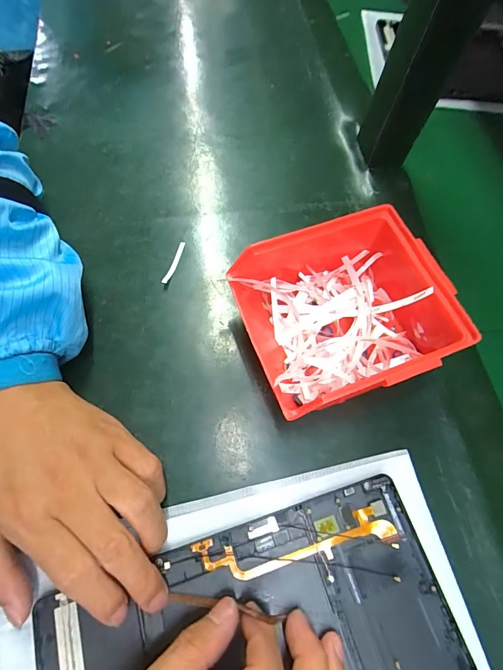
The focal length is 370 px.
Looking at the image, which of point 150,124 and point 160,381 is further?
point 150,124

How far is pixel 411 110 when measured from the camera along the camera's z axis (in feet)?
1.112

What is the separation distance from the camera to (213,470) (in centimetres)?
25.8

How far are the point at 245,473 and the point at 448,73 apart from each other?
36.4 cm

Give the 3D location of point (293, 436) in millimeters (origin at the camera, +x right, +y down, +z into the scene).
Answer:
(31, 75, 271)

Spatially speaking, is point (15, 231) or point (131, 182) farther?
point (131, 182)

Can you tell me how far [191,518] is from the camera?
242mm

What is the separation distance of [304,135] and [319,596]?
1.360 feet

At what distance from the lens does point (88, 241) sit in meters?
0.332

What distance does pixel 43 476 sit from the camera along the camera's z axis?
0.199 meters

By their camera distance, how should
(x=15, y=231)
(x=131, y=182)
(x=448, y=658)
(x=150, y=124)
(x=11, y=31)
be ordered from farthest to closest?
(x=11, y=31)
(x=150, y=124)
(x=131, y=182)
(x=15, y=231)
(x=448, y=658)

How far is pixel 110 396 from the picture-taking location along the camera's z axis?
0.901 feet

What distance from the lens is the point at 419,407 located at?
28.0 cm

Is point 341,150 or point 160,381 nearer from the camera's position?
point 160,381

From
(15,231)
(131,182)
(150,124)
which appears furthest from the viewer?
(150,124)

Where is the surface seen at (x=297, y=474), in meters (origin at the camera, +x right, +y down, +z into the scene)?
(0.032, 0.097, 0.256)

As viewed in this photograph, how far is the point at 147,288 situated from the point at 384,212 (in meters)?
0.199

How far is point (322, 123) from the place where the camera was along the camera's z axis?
16.14 inches

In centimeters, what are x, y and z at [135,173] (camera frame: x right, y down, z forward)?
(-11.7, -16.2, 36.9)

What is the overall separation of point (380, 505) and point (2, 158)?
1.221 ft

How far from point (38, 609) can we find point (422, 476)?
257mm

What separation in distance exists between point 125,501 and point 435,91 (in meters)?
0.400

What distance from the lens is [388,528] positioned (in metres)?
0.243
